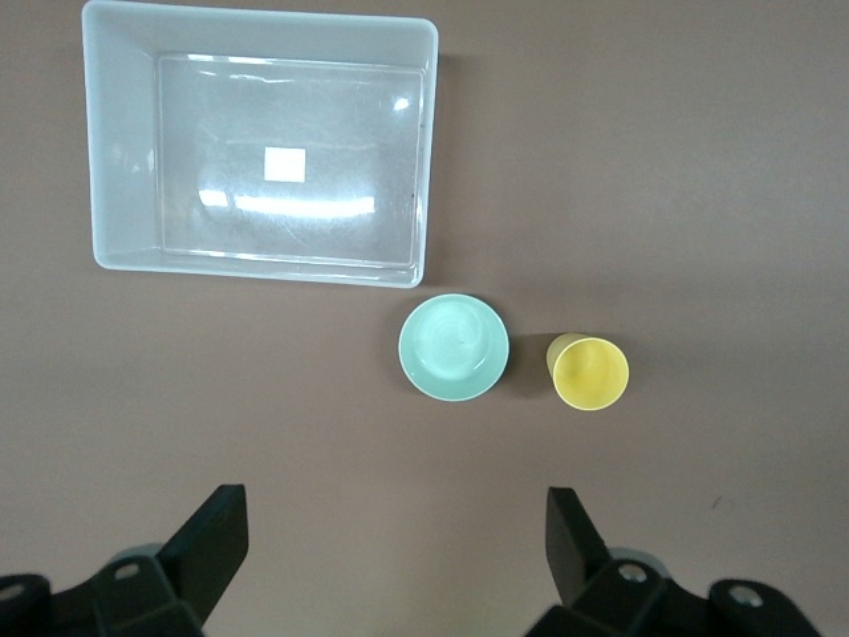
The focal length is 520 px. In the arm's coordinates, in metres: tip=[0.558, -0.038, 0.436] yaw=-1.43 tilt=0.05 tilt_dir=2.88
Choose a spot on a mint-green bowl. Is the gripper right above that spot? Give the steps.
Mint-green bowl: pixel (453, 344)
Going straight down, the gripper lands at: (427, 326)
Error right in the picture ≈ 0.029 m
Error up in the picture ≈ -0.021 m
Picture right, in the arm's axes = (cos(yaw), sin(yaw)) = (cos(-1.43), sin(-1.43)) = (0.140, -0.990)
Picture up, in the arm's axes = (-sin(yaw), cos(yaw)) = (0.990, 0.140)
Move = error right × picture right + error up × picture up = 0.029 × (0.140, -0.990) + (-0.021) × (0.990, 0.140) = (-0.017, -0.032) m
New position = tip + move = (0.558, -0.038) + (-0.017, -0.032) = (0.541, -0.070) m
Distance to move = √((-0.017)² + (-0.032)²) = 0.036 m
Lined up (within 0.02 m)? 0.036 ≥ 0.02, so no
